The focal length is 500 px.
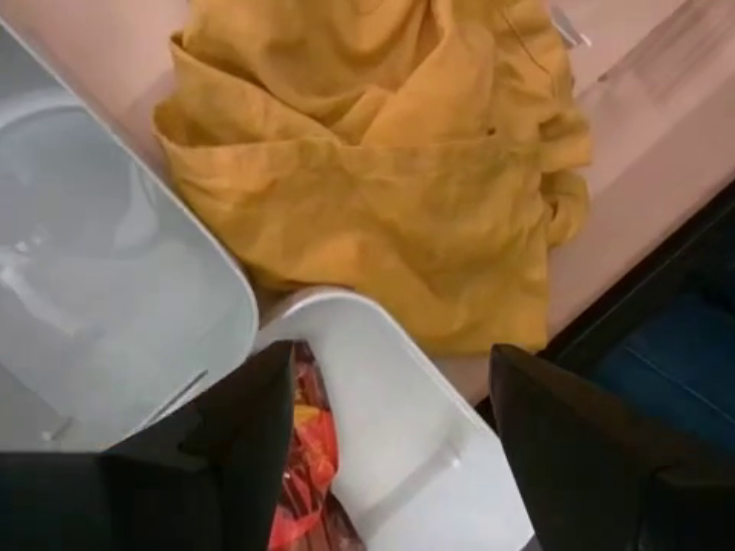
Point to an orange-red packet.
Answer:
[299,458]

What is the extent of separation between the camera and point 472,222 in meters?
0.220

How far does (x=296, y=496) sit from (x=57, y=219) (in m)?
0.178

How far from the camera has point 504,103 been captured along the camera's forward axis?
0.712ft

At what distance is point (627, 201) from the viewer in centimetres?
28.3

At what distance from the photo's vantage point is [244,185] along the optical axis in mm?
192

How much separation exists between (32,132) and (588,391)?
25.3 cm

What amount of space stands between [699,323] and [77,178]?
19.11 inches

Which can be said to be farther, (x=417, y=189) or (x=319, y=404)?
(x=319, y=404)

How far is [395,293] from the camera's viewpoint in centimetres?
22.1

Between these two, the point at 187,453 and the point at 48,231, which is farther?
the point at 48,231

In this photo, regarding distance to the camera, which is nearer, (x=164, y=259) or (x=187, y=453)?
(x=187, y=453)

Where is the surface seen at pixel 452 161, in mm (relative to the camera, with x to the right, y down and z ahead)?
(34, -46, 202)

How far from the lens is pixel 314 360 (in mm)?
262

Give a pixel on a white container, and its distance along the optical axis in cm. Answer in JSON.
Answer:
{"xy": [408, 444], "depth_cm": 28.2}

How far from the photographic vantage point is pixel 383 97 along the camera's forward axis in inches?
7.83

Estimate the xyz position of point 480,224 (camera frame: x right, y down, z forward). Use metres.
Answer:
(0.049, -0.023, 0.223)

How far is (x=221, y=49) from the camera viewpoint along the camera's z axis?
0.178 meters
